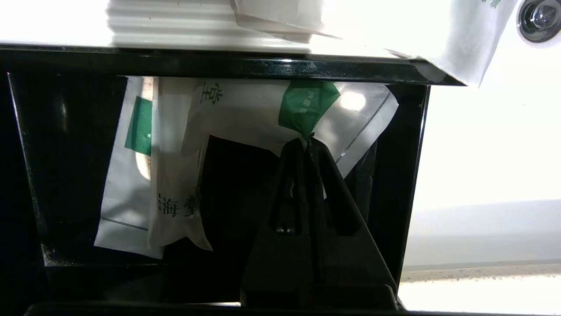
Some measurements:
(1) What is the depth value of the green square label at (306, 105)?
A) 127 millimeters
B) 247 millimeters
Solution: A)
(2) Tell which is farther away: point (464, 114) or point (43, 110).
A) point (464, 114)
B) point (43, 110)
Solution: A)
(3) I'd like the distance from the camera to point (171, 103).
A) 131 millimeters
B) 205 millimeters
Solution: A)
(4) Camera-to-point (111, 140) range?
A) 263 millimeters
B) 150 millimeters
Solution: B)
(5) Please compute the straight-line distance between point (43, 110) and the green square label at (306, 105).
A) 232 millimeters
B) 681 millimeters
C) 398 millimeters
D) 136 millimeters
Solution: D)
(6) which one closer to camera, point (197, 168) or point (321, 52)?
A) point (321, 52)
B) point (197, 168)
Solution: A)
